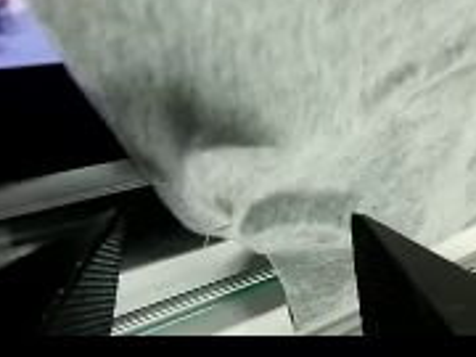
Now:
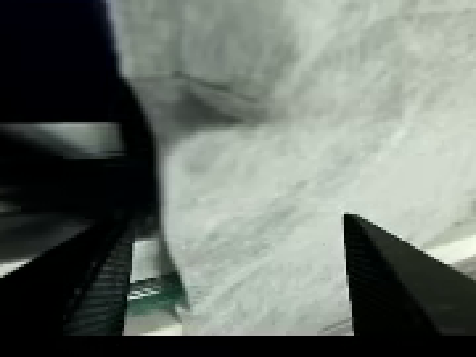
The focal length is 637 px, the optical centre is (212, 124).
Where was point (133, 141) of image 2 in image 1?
moved
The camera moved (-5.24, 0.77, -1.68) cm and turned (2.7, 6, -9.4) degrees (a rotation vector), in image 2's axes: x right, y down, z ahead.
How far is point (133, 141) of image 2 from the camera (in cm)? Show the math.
Match in image 1: it moved, so can't triangulate
Depth ≈ 14.2 cm
